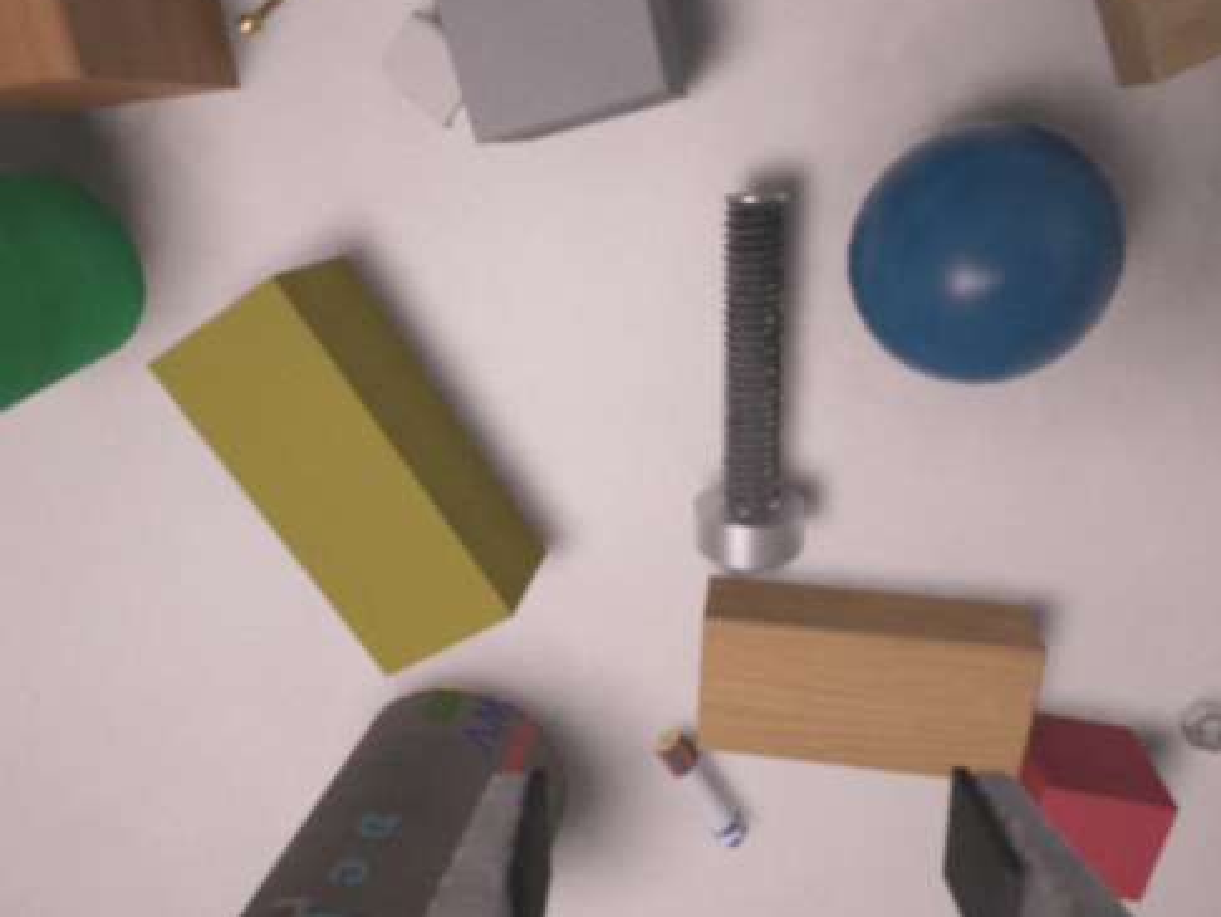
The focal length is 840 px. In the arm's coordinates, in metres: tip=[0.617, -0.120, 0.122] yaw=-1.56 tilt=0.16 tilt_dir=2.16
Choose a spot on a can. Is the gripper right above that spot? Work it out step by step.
Can: pixel (403, 812)
Where the gripper would land: (762, 441)
Gap right in the image ≈ -0.094 m
Gap up in the image ≈ -0.096 m
Image right, in the arm's axes = (cos(yaw), sin(yaw)) = (cos(-1.56), sin(-1.56)) = (0.011, -1.000)
Image up, in the arm's axes = (-sin(yaw), cos(yaw)) = (1.000, 0.011)
Move = gap right × image right + gap up × image up = -0.094 × (0.011, -1.000) + (-0.096) × (1.000, 0.011) = (-0.097, 0.093) m
New position = tip + move = (0.617, -0.120) + (-0.097, 0.093) = (0.520, -0.027) m
Distance to move = √((-0.097)² + 0.093²) = 0.134 m
Lined up (within 0.02 m)? 0.134 ≥ 0.02, so no
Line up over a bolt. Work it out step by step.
Bolt: pixel (752, 380)
Where the gripper would land: (762, 441)
Gap right in the image ≈ -0.004 m
Gap up in the image ≈ 0.017 m
Image right, in the arm's axes = (cos(yaw), sin(yaw)) = (cos(-1.56), sin(-1.56)) = (0.011, -1.000)
Image up, in the arm's axes = (-sin(yaw), cos(yaw)) = (1.000, 0.011)
Move = gap right × image right + gap up × image up = -0.004 × (0.011, -1.000) + 0.017 × (1.000, 0.011) = (0.017, 0.004) m
New position = tip + move = (0.617, -0.120) + (0.017, 0.004) = (0.634, -0.116) m
Distance to move = √(0.017² + 0.004²) = 0.017 m
Lined up before the move (within 0.02 m)? 0.017 < 0.02, so yes
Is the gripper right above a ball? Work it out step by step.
Ball: pixel (986, 252)
Where the gripper would land: (762, 441)
Gap right in the image ≈ 0.041 m
Gap up in the image ≈ 0.053 m
Image right, in the arm's axes = (cos(yaw), sin(yaw)) = (cos(-1.56), sin(-1.56)) = (0.011, -1.000)
Image up, in the arm's axes = (-sin(yaw), cos(yaw)) = (1.000, 0.011)
Move = gap right × image right + gap up × image up = 0.041 × (0.011, -1.000) + 0.053 × (1.000, 0.011) = (0.053, -0.040) m
New position = tip + move = (0.617, -0.120) + (0.053, -0.040) = (0.670, -0.160) m
Distance to move = √(0.053² + (-0.040)²) = 0.066 m
Lined up (within 0.02 m)? 0.066 ≥ 0.02, so no
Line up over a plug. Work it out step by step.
Plug: pixel (428, 71)
Where the gripper would land: (762, 441)
Gap right in the image ≈ -0.085 m
Gap up in the image ≈ 0.091 m
Image right, in the arm's axes = (cos(yaw), sin(yaw)) = (cos(-1.56), sin(-1.56)) = (0.011, -1.000)
Image up, in the arm's axes = (-sin(yaw), cos(yaw)) = (1.000, 0.011)
Move = gap right × image right + gap up × image up = -0.085 × (0.011, -1.000) + 0.091 × (1.000, 0.011) = (0.090, 0.086) m
New position = tip + move = (0.617, -0.120) + (0.090, 0.086) = (0.707, -0.034) m
Distance to move = √(0.090² + 0.086²) = 0.124 m
Lined up before the move (within 0.02 m)? 0.124 ≥ 0.02, so no
